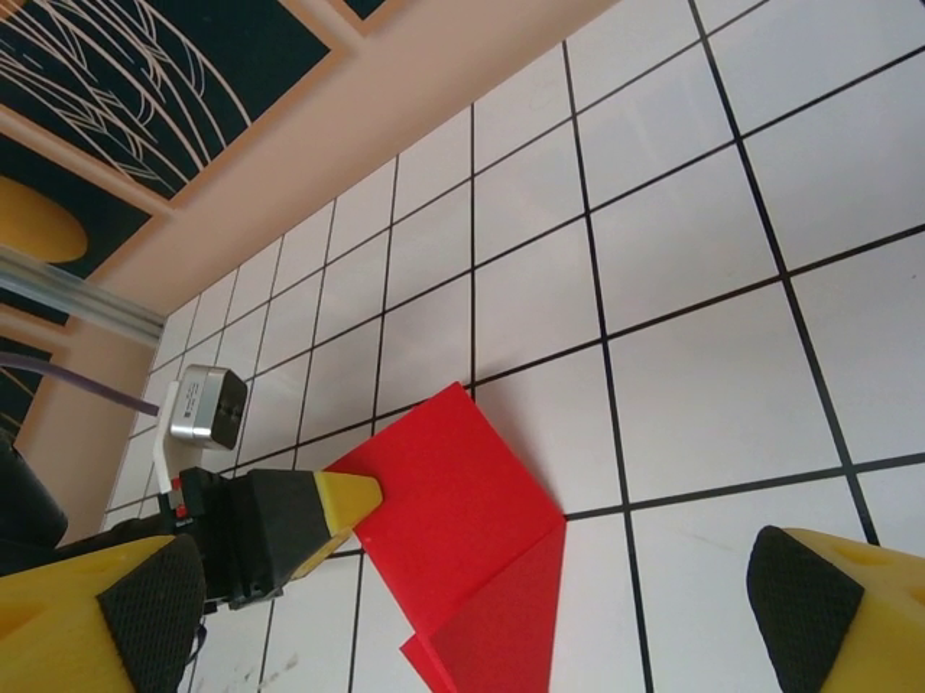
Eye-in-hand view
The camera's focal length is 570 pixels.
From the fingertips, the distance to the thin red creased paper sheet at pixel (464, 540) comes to 22 centimetres.
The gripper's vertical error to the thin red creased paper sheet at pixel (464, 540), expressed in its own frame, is 15 centimetres down.
